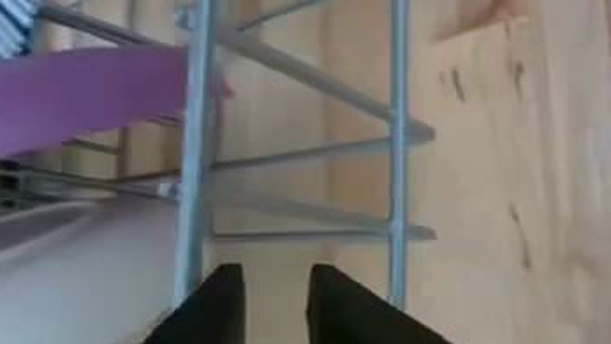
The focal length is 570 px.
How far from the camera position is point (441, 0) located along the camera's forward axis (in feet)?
0.855

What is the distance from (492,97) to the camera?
240 mm

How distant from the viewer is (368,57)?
278mm

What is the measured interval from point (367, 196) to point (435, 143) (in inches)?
1.49

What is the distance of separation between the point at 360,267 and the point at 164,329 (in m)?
0.191

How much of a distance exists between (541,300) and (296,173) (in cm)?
12.4

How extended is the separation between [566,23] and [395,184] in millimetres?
86

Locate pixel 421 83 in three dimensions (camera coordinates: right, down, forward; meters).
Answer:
(0.048, -0.038, 0.259)

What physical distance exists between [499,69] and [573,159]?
46 millimetres

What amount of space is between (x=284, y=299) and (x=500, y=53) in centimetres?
14.5

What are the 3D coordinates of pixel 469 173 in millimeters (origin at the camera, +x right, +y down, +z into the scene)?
(63, 1, 240)

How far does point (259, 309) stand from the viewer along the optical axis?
0.292 meters

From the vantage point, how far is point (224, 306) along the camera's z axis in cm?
8.4

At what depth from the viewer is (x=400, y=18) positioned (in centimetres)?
26.9

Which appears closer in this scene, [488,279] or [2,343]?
[2,343]

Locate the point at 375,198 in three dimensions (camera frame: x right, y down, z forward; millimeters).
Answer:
(30, 12, 262)

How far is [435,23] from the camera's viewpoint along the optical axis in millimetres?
260

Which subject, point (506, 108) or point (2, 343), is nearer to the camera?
point (2, 343)

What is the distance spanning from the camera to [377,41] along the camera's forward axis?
0.276 metres

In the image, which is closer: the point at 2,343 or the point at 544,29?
the point at 2,343

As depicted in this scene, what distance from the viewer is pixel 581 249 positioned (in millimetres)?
212
